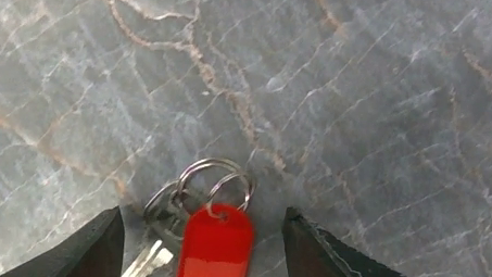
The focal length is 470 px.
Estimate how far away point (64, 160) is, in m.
0.154
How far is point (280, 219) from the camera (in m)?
0.153
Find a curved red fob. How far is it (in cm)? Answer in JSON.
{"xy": [218, 234], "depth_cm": 14.5}
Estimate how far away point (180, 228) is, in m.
0.156
